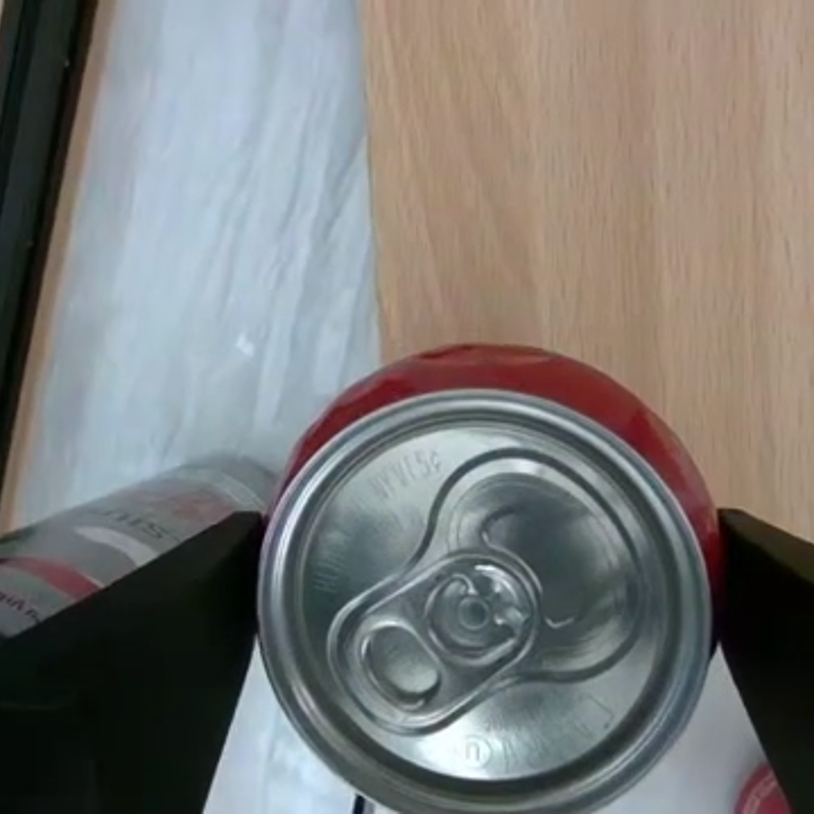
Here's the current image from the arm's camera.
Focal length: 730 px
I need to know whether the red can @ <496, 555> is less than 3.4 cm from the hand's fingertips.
yes

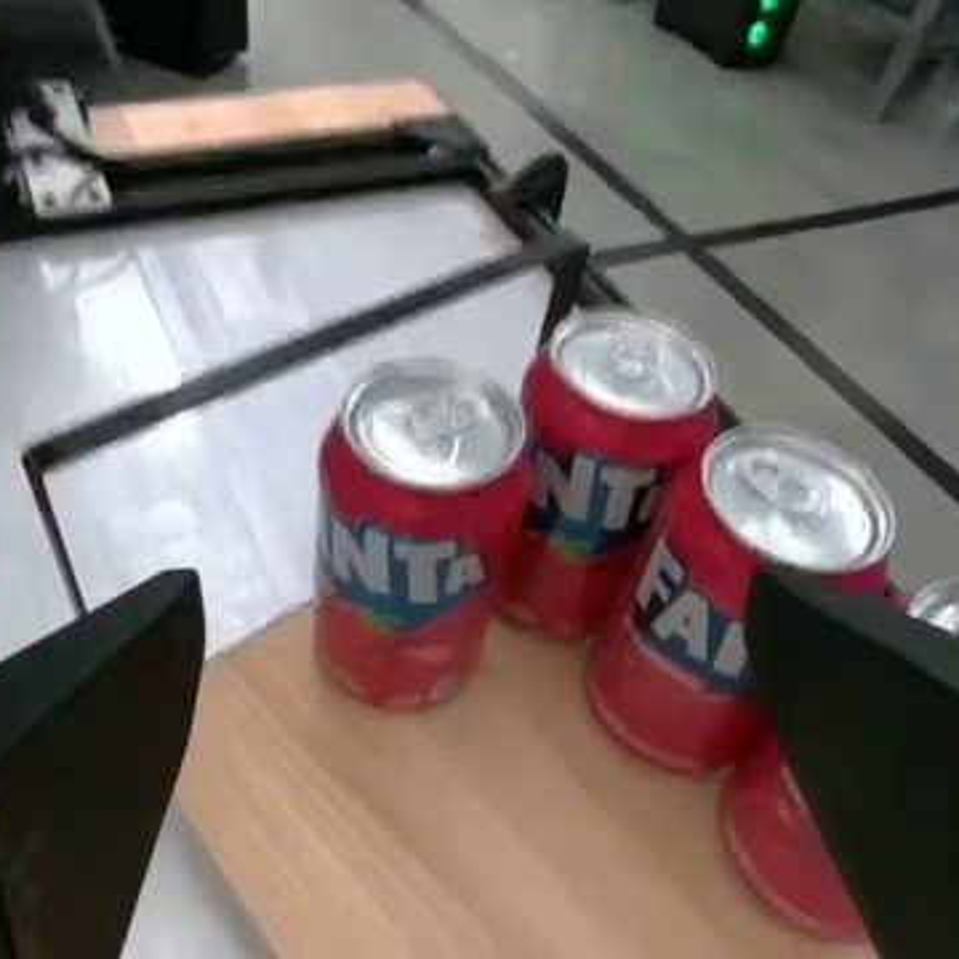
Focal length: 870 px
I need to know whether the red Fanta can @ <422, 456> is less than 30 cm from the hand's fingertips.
yes

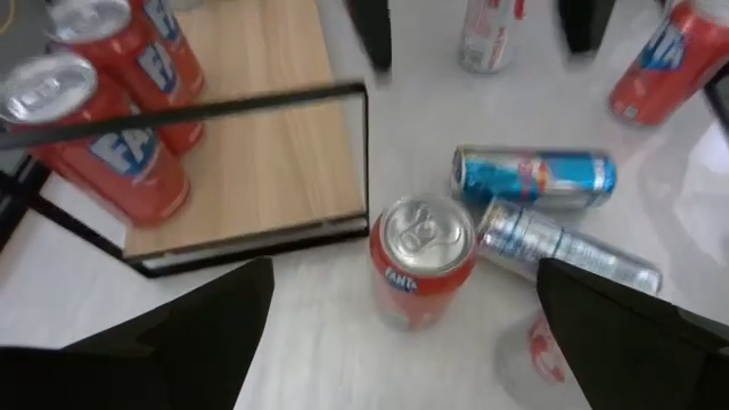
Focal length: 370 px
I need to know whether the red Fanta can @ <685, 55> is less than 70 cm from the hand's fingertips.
yes

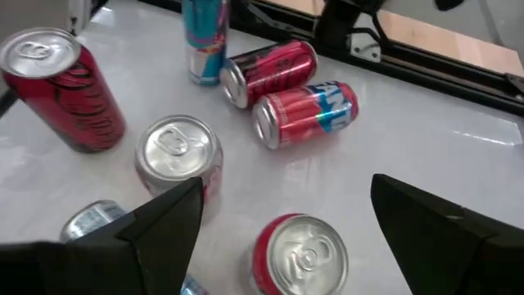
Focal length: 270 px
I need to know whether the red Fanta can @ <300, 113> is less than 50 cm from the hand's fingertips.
yes

